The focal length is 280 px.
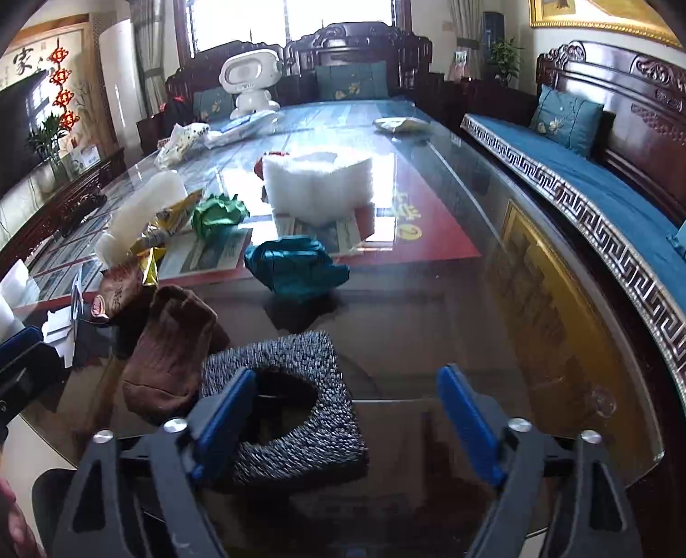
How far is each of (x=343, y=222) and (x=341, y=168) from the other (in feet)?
0.165

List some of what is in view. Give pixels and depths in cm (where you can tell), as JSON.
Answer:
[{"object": "glass table", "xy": [506, 335]}, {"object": "holed grey foam block", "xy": [298, 399], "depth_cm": 11.7}]

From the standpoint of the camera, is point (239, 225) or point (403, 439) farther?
point (239, 225)

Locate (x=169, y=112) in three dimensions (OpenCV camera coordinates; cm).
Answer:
(-128.4, -126.6, 150.9)

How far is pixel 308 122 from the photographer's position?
682mm

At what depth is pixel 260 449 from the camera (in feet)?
0.294

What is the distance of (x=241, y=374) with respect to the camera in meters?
0.098

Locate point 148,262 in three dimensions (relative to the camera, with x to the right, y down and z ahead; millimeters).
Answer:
(-158, -16, 187)

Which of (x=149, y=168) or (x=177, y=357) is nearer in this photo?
(x=177, y=357)

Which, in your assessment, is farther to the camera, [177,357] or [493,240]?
[493,240]

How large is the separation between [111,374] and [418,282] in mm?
237

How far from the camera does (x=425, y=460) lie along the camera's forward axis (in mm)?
104

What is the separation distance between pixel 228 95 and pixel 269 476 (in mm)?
2392

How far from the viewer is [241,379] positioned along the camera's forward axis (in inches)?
3.80

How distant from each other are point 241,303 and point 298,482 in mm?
131

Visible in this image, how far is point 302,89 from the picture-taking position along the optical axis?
1.526m

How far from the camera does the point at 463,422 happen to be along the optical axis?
79 millimetres

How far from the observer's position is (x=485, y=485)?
0.293 feet
